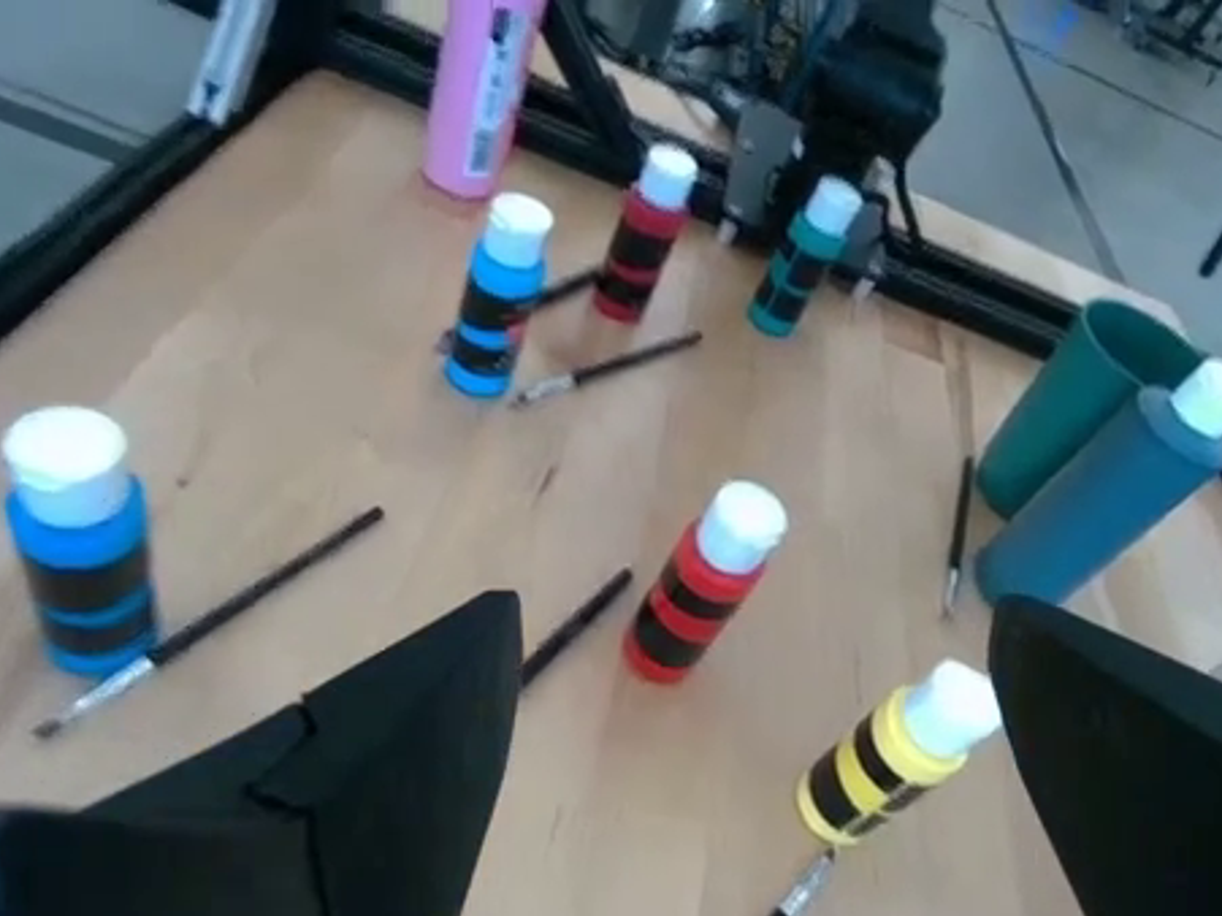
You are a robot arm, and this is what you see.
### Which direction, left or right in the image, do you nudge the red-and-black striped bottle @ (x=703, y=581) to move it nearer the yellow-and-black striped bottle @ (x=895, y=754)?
Right.

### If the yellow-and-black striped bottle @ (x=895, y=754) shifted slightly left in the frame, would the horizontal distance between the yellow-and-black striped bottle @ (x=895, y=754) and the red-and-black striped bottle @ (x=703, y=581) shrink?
Yes.

